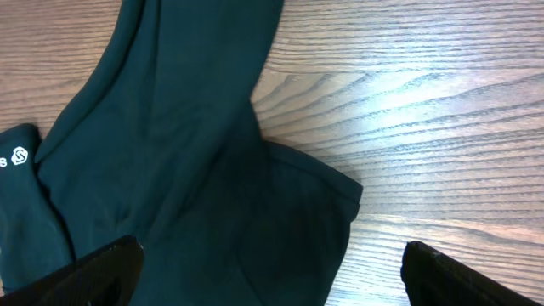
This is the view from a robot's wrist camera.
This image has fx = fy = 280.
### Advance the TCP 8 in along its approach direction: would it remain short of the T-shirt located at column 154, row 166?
No

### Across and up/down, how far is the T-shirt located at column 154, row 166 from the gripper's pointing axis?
Left: 10.6 cm; down: 4.7 cm

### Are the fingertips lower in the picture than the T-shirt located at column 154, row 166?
Yes

